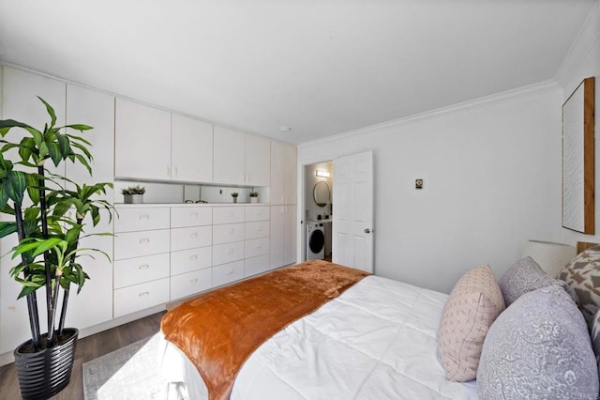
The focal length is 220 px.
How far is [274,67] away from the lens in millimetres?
1853

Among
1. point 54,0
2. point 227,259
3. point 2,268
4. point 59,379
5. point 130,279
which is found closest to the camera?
point 54,0

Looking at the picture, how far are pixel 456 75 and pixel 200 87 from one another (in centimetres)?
238

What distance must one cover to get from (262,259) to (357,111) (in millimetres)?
2662

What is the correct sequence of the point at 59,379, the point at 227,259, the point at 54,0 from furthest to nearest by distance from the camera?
the point at 227,259 → the point at 59,379 → the point at 54,0

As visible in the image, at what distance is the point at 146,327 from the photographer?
2.40 meters

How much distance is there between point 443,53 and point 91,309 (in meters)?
3.83

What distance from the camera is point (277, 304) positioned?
4.79ft

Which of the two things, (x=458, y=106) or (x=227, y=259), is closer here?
(x=458, y=106)

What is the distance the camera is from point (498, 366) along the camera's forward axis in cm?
67

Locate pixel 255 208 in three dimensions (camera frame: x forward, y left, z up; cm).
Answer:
(363, 73, -15)

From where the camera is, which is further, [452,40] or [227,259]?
[227,259]

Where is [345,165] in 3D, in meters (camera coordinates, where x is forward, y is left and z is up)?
(3.47, -0.71, 0.53)

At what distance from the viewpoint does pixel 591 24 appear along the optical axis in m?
1.36

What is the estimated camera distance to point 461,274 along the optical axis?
2.51 meters

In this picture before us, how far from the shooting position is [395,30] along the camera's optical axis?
1454mm

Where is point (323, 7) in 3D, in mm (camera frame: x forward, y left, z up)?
(1286, -138, 1107)

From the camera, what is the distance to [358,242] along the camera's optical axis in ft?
10.8

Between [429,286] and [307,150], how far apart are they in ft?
9.31

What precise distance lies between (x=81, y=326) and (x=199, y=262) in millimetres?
1183

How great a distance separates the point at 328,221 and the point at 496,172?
3.12 m

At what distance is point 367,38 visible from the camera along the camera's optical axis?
4.99ft
